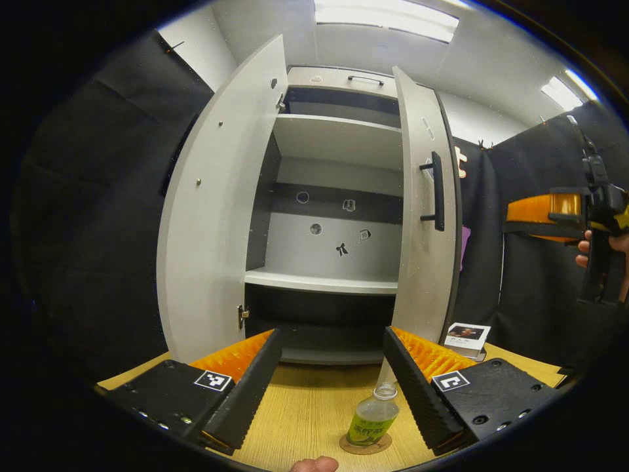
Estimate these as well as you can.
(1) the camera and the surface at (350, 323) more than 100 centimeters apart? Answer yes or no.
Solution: No.
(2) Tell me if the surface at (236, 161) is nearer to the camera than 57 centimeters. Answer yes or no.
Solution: Yes.
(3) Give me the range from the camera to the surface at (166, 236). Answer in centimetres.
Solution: Approx. 15.5 centimeters.
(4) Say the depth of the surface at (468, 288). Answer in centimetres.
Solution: Approx. 101.4 centimeters.
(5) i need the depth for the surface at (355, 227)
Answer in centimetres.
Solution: Approx. 69.6 centimeters.
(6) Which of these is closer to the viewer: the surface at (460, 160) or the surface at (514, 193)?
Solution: The surface at (514, 193).
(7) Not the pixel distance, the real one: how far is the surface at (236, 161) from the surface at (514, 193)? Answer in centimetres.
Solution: Approx. 146.5 centimeters.
